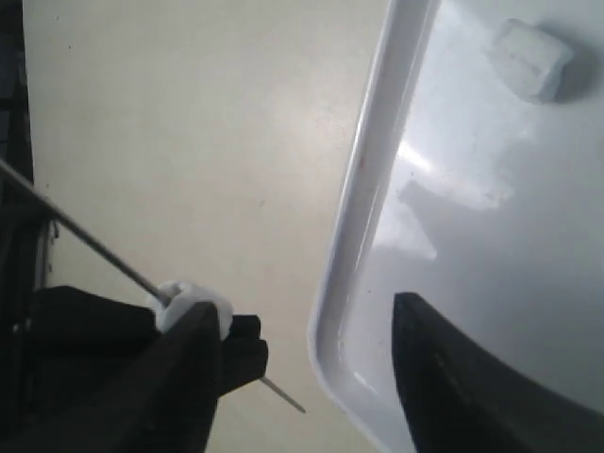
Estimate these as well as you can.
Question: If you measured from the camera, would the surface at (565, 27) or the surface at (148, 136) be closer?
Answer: surface at (565, 27)

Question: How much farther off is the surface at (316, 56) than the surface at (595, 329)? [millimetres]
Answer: 88

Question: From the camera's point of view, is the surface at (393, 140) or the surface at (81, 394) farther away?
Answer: surface at (393, 140)

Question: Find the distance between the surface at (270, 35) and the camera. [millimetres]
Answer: 268

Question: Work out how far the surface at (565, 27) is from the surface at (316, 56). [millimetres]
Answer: 120

